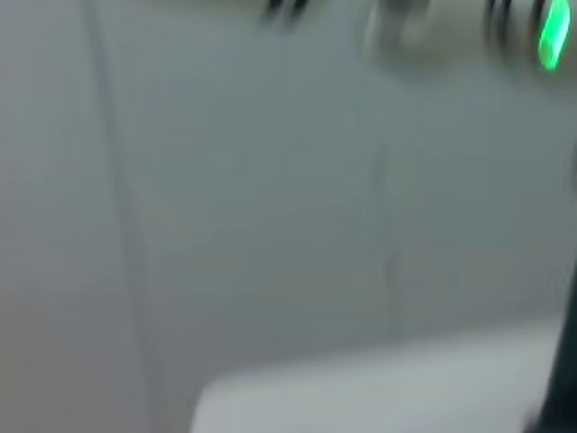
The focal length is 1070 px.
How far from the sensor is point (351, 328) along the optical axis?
5.204 ft

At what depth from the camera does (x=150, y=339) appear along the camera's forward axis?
5.305ft

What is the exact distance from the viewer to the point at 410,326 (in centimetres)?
157.6

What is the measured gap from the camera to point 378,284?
1552mm

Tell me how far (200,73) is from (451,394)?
0.833 meters

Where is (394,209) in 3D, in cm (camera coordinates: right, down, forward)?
(14.9, -1.0, 150.9)

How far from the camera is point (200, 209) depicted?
154.1 cm

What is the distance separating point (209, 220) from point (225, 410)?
81.3 cm

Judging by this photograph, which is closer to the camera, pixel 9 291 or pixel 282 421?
pixel 282 421

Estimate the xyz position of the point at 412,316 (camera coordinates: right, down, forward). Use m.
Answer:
(0.180, 0.145, 1.571)

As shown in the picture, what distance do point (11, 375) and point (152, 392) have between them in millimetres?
208

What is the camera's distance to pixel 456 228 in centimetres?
150.8

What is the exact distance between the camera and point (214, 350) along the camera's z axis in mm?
1612

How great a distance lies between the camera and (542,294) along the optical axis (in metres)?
1.532

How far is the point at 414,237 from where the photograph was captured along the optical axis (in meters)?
1.519

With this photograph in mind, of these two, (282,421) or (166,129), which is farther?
(166,129)

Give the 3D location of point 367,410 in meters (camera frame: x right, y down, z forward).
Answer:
(0.052, 0.128, 0.717)

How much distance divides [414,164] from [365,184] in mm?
73

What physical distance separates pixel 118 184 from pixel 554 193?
61.4 centimetres

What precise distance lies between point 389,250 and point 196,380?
351mm
